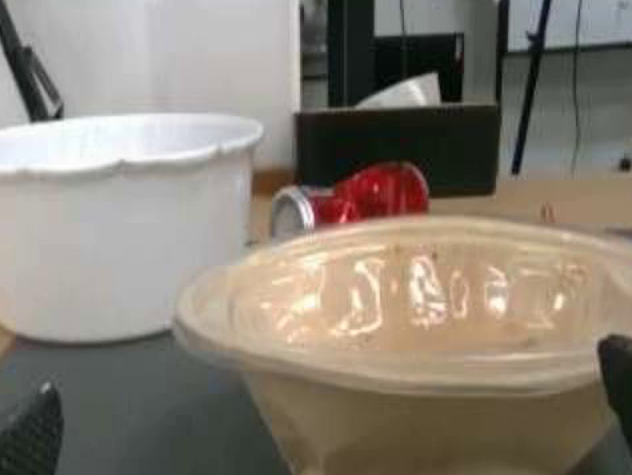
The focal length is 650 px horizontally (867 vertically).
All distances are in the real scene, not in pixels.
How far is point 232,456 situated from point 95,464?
0.216 feet

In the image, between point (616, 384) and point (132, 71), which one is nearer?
point (616, 384)

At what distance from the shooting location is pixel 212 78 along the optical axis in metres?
0.786

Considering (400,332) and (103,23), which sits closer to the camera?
(400,332)

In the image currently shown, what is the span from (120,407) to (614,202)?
1.862 feet

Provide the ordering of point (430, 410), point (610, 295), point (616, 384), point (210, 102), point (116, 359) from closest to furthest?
point (616, 384), point (430, 410), point (610, 295), point (116, 359), point (210, 102)

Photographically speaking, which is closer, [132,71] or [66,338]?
[66,338]

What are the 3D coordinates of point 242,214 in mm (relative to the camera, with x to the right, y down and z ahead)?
(-53, -12, 461)

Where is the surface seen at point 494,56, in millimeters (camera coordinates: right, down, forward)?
(711, -538, 2735)

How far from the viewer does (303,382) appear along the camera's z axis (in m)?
0.209

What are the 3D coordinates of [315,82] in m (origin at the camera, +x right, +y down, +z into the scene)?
(-0.005, -0.319, 1.849)

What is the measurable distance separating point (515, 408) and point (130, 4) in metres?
0.694

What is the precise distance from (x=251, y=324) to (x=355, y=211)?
0.800 ft

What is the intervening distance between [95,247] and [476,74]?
2605 mm

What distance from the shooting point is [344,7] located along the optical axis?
949 millimetres

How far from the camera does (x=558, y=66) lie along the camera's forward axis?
2.835 m

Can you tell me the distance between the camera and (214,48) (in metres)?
0.779

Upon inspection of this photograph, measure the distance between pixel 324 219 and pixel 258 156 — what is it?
0.321 metres

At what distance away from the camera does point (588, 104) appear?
9.448 feet

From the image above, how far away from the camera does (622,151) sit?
9.598 ft

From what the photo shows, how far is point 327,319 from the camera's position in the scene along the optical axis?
313 mm

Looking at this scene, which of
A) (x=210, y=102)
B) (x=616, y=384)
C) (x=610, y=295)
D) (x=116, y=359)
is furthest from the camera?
(x=210, y=102)

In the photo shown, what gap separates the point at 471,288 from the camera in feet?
1.059
